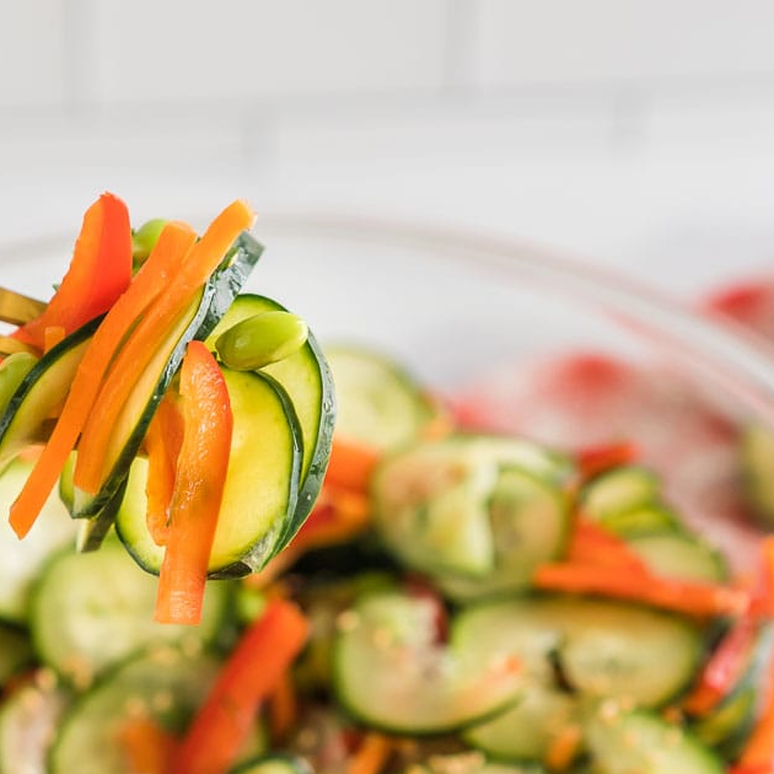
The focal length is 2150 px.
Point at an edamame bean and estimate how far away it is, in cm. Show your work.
Pixel: (261, 339)
Edges: (216, 353), (305, 326)
Span in pixels = √((305 - 216)² + (353 - 326)²) = 93 px
True span ≈ 1.4 cm
Depth = focal length × true span / span in pixels = 2150 × 1.4 / 93 = 32.4 cm
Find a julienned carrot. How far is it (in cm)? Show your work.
Pixel: (97, 370)
Edges: (15, 530), (179, 222)
Span in pixels = √((179 - 15)² + (530 - 222)²) = 349 px
True span ≈ 5.4 cm
Depth = focal length × true span / span in pixels = 2150 × 5.4 / 349 = 33.3 cm
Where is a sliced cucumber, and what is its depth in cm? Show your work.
Pixel: (167, 371)
Edges: (76, 516), (251, 236)
Span in pixels = √((251 - 76)² + (516 - 236)²) = 330 px
True span ≈ 5.0 cm
Depth = focal length × true span / span in pixels = 2150 × 5.0 / 330 = 32.6 cm
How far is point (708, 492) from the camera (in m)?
0.482
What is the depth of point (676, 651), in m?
0.424
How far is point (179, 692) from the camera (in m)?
0.432
